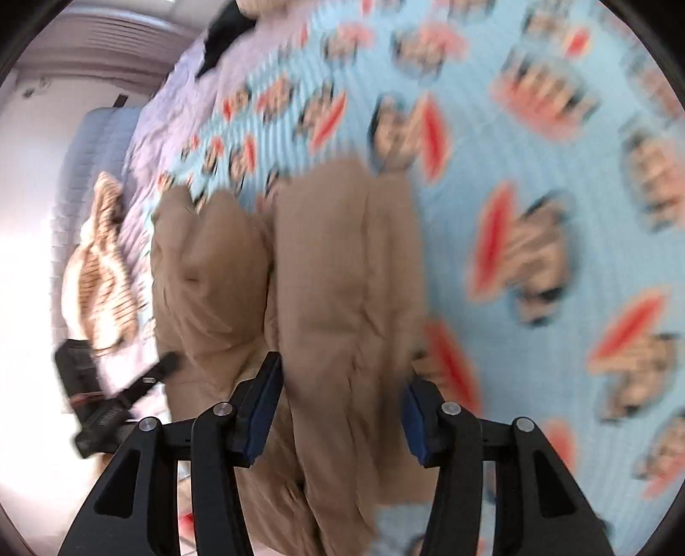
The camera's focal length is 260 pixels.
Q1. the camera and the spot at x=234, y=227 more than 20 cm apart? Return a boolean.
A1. false

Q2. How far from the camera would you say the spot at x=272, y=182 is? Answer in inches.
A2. 11.7

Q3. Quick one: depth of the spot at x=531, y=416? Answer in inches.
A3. 4.7

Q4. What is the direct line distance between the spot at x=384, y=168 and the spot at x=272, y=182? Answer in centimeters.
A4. 15.3

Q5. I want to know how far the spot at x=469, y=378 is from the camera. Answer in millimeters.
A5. 151

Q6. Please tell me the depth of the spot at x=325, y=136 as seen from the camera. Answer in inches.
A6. 9.8

